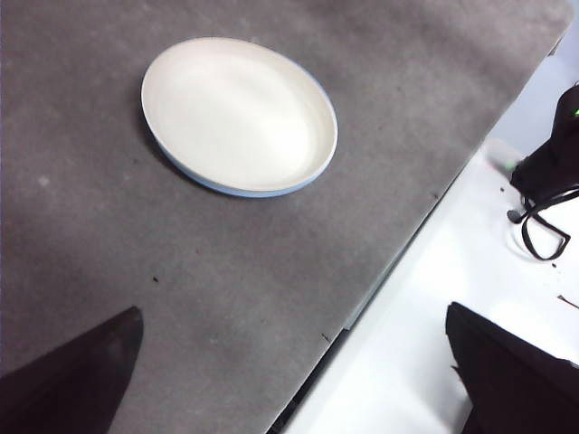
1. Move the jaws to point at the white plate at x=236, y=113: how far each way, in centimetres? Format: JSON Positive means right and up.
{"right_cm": -6.7, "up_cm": 2.0}
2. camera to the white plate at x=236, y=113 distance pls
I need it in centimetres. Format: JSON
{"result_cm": 45.2}
